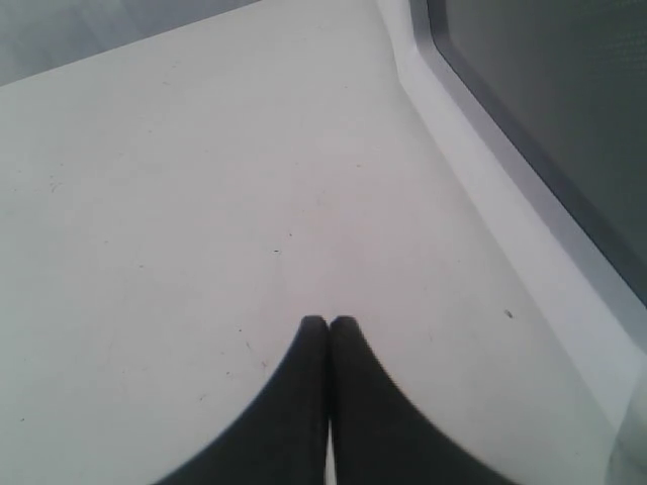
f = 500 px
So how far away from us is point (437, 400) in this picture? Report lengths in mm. Roughly 237 millimetres from the viewpoint.
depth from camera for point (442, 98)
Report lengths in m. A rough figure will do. Around 0.34 metres.
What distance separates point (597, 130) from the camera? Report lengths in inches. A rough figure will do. The depth is 8 inches.
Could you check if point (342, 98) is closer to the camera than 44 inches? yes
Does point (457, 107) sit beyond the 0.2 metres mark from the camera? yes
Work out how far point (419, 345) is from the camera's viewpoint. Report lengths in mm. That's 262 millimetres.
